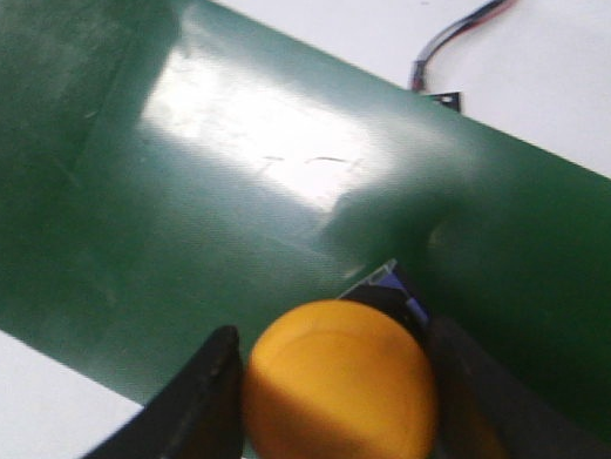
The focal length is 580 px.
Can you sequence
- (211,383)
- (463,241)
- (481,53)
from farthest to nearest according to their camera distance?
(481,53) → (463,241) → (211,383)

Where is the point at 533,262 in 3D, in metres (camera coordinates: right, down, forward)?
(0.080, 0.012, 0.202)

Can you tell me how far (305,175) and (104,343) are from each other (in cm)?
10.1

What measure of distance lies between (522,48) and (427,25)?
4.6cm

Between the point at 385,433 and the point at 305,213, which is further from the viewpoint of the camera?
the point at 305,213

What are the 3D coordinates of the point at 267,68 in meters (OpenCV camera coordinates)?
(-0.014, -0.060, 0.214)

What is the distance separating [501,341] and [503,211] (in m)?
0.046

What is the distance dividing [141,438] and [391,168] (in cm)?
15.0

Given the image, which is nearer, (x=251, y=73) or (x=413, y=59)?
(x=251, y=73)

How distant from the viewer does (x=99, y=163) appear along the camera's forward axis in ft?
0.741

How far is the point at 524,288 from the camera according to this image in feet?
0.665

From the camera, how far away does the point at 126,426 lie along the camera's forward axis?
81 mm

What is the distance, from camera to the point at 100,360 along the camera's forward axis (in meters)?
0.228

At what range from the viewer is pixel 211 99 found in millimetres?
218

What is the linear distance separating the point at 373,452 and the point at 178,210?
0.473 feet

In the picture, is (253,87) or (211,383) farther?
(253,87)

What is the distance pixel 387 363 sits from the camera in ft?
0.333

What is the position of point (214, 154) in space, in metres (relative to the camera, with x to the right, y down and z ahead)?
(-0.034, -0.028, 0.218)

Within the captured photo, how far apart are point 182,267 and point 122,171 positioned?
0.043 meters

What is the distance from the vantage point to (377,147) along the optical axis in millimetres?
209

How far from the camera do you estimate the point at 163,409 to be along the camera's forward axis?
8.4 cm

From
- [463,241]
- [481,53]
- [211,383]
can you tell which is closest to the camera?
[211,383]

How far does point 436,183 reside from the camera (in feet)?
0.676
